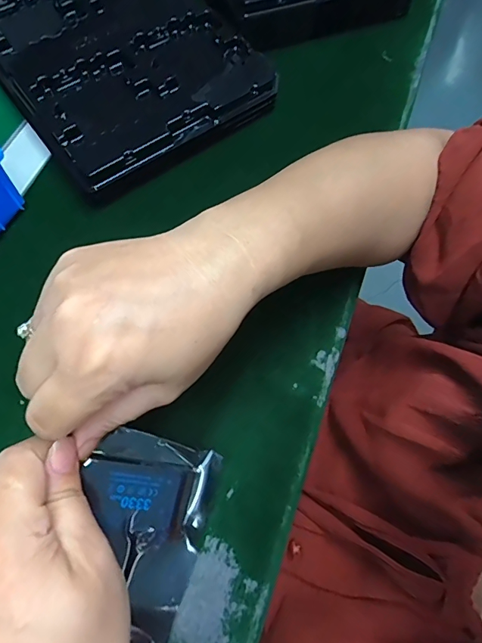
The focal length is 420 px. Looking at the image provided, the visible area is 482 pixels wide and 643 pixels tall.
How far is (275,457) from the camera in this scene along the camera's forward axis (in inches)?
11.48

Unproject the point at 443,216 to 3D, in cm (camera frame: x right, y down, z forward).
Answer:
(13.1, -6.9, 27.3)

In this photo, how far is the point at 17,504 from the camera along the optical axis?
158 mm

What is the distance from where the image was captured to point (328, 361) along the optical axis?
0.317 metres

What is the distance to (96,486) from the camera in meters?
0.208

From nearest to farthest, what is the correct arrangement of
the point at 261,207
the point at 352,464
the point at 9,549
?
the point at 9,549
the point at 261,207
the point at 352,464

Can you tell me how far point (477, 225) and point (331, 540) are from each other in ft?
0.736

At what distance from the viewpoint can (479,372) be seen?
0.821 ft

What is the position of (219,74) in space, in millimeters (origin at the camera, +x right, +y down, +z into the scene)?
(-23, -254, 411)

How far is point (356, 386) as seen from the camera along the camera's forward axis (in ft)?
1.190

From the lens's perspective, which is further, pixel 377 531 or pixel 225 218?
pixel 377 531

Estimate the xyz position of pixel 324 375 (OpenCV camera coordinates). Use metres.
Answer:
(0.060, 0.038, 0.314)

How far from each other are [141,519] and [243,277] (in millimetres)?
131

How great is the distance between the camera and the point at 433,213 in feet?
0.902

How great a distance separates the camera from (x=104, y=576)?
6.54 inches

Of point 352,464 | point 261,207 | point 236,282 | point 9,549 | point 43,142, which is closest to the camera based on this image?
point 9,549

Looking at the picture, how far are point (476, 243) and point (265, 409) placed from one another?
170mm

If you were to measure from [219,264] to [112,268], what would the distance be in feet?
0.148

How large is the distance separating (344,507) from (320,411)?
6.5cm

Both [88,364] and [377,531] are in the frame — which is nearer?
[88,364]

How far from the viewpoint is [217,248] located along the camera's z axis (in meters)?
0.185

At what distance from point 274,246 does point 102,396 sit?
10.0 centimetres

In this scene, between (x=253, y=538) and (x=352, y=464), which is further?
(x=352, y=464)
